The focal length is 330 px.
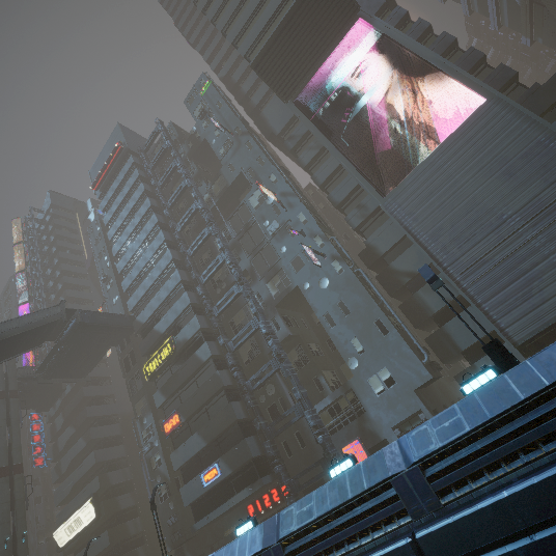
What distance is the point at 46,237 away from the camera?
66.4 metres

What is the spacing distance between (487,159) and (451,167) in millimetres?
1940

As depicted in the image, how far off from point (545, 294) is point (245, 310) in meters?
22.9

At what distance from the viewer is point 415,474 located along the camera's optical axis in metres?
9.04

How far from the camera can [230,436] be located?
26.0 m

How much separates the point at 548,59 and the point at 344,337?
86135mm

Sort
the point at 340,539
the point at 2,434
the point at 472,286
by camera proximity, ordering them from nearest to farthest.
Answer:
the point at 340,539 < the point at 472,286 < the point at 2,434

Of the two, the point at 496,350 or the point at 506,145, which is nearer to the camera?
the point at 496,350

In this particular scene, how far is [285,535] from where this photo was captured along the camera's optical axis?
36.8 feet

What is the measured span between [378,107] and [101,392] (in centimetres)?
5278

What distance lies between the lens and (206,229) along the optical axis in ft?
113

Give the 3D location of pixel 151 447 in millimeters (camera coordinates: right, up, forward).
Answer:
(-12602, -17151, 33210)

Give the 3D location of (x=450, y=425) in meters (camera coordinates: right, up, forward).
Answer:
(4.97, -4.26, 9.03)

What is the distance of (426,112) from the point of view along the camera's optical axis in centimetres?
4296

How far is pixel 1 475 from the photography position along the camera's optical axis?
34.9 meters

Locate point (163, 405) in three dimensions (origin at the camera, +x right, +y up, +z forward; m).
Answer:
(-10.93, -12.30, 31.90)

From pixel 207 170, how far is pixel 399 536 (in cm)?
4259

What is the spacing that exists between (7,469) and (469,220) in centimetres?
4911

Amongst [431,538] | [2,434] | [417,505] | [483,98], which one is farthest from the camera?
[2,434]

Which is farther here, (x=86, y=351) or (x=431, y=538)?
(x=86, y=351)

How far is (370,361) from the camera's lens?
901 inches

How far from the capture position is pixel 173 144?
42497 millimetres
